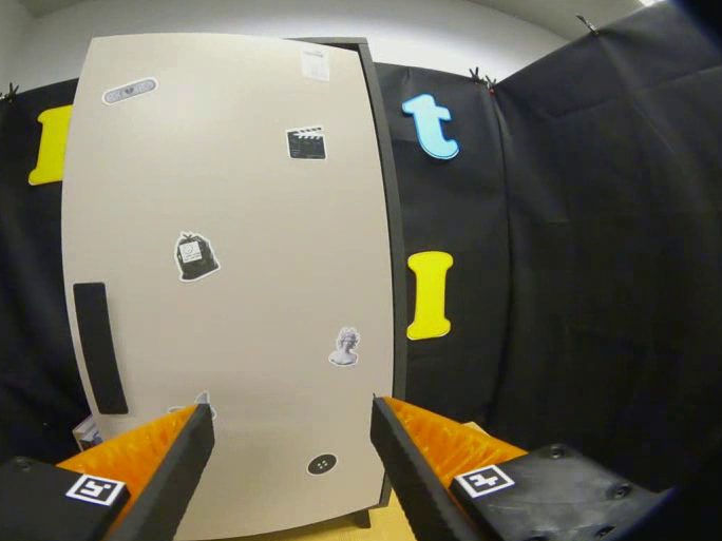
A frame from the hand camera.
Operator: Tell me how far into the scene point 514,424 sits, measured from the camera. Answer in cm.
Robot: approximately 112.4 centimeters
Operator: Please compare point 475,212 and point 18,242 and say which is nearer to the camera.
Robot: point 18,242
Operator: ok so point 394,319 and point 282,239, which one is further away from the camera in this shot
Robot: point 394,319
